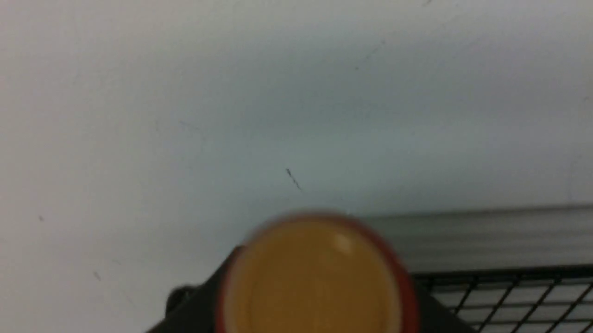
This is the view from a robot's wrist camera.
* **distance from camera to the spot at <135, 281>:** 8.4in
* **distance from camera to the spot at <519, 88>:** 4.9in
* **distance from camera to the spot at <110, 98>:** 4.7in
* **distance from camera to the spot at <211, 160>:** 5.6in
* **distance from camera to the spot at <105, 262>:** 7.7in
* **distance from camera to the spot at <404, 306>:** 3.3in
